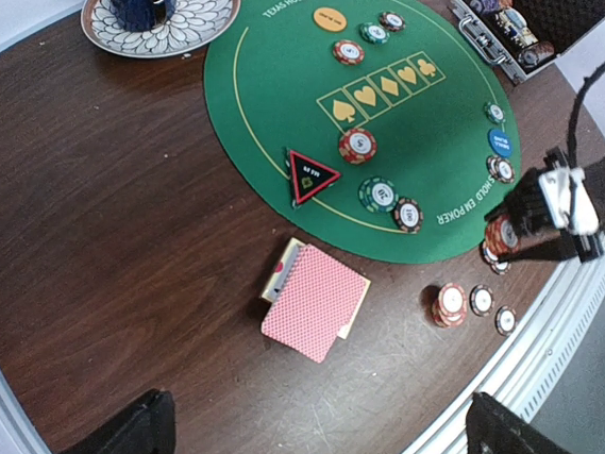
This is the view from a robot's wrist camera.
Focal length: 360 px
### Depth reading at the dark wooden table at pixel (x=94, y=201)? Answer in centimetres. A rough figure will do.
32cm or so.

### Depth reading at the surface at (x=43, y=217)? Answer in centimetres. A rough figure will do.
31cm or so.

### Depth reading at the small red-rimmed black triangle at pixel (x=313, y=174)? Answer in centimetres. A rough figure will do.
38cm or so.

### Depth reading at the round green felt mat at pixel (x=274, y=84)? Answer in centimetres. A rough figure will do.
41cm or so.

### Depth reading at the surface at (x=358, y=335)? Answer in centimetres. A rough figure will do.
36cm or so.

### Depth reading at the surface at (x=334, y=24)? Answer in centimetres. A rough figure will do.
46cm or so.

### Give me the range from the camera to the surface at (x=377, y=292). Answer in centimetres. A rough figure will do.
37cm, roughly.

